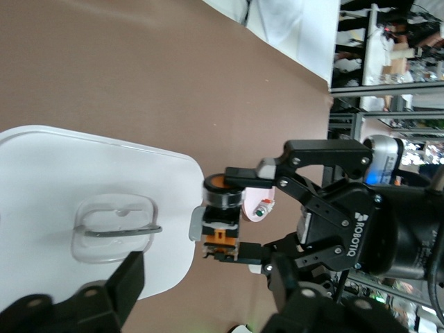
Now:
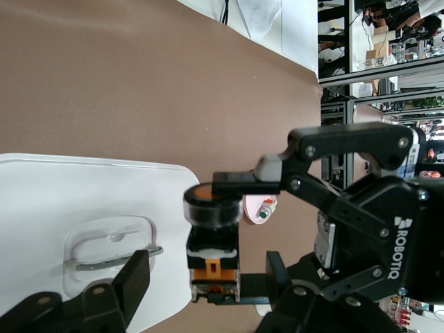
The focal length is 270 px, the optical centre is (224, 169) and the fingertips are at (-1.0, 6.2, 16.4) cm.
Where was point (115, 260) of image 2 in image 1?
[119, 231]
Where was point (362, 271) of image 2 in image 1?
[327, 248]
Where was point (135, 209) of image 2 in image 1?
[141, 190]
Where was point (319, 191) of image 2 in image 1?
[300, 189]
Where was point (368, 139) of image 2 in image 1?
[339, 156]
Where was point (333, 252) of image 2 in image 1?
[308, 232]
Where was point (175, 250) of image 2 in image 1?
[173, 230]
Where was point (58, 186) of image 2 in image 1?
[76, 160]
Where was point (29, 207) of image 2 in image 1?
[49, 175]
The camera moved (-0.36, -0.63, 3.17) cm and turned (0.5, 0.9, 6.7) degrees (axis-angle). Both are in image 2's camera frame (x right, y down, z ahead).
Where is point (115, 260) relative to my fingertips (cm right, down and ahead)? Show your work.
Match in image 1: (119, 231)
Lens distortion: small
Without the rotation = (119, 231) rotated by (-0.5, -0.9, -6.7) degrees = (122, 246)
Parallax in y = 246 - 260 = -14 px
Pixels from centre = 246 - 169 = 77 px
Depth = (focal length * move down - pixels from centre * move ahead) / parallax = (270 * (-0.63) - 77 * 3.17) / (-14) = (-170.1 - 244.09) / (-14) = -414.19 / (-14) = 29.6 cm
Right of the camera = (x - centre x) * depth / focal length = (115 - 224) * 29.6 / 270 = -11.9 cm
Down from the camera = (y - centre y) * depth / focal length = (260 - 169) * 29.6 / 270 = 10.0 cm
From the fingertips = (right, down, depth) - fingertips = (-11.9, 10.0, 29.6) - (-1.0, 6.2, 16.4) = (-10.9, 3.8, 13.2) cm
Between the fingers? no
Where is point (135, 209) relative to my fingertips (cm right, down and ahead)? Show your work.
Match in image 1: (141, 190)
Lens distortion: small
Without the rotation = (141, 190) rotated by (-0.5, -0.9, -6.7) degrees = (139, 202)
Parallax in y = 202 - 209 = -7 px, too small to triangulate
Depth ~ 36.2 cm
Right of the camera = (x - centre x) * depth / focal length = (135 - 224) * 36.2 / 270 = -11.9 cm
Down from the camera = (y - centre y) * depth / focal length = (209 - 169) * 36.2 / 270 = 5.4 cm
From the fingertips = (right, down, depth) - fingertips = (-11.9, 5.4, 36.2) - (-1.0, 6.2, 16.4) = (-10.9, -0.8, 19.8) cm
Between the fingers? no
